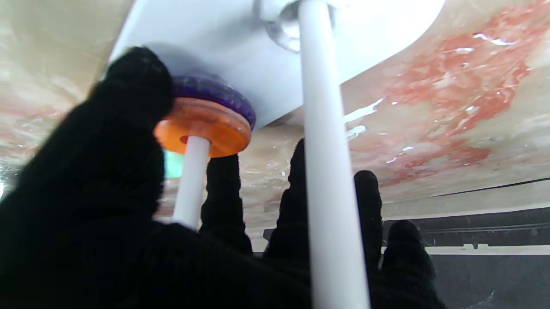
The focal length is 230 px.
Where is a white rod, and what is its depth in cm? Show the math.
Location: (187, 189)
Endpoints: (180, 180), (203, 184)
Apparent span = √((203 − 180)² + (184 − 180)²) = 23 px
Physical span ≈ 1.1 cm
Distance from the camera = focal length × physical span ÷ apparent span = 230 × 1.1 ÷ 23 = 11.0 cm
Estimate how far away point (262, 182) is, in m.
0.323
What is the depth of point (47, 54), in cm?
11.0
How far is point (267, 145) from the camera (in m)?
0.216
